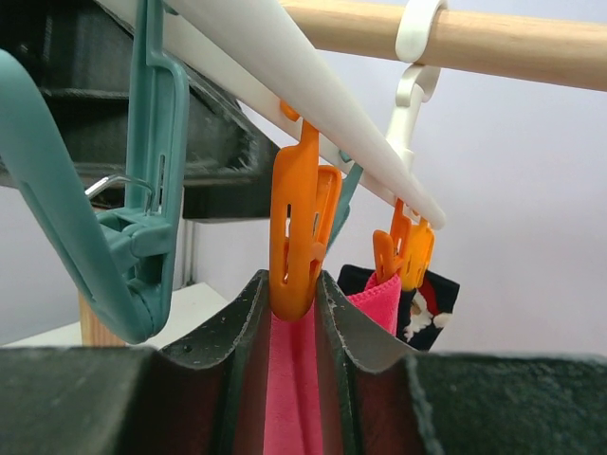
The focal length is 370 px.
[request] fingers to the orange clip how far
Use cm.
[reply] 3.5 centimetres
